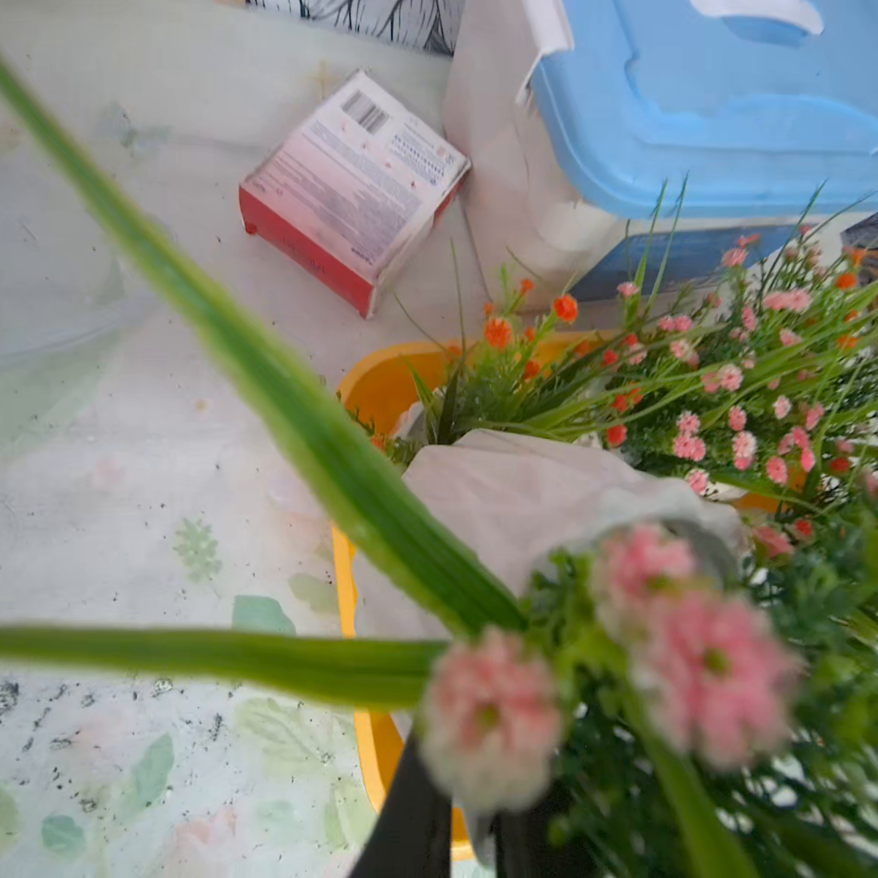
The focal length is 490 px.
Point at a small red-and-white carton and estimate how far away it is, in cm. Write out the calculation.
Pixel: (345, 199)
Edges: (297, 261), (407, 110)
Apparent size = √((407 − 297)² + (261 − 110)²) = 187 px
Real size ≈ 13.4 cm
Distance = focal length × real size ÷ apparent size = 490 × 13.4 ÷ 187 = 35.1 cm
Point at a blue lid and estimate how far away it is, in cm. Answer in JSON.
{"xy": [755, 104], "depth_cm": 27.5}
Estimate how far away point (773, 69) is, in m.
0.290
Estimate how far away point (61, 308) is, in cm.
29.9
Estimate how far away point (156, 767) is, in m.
0.260
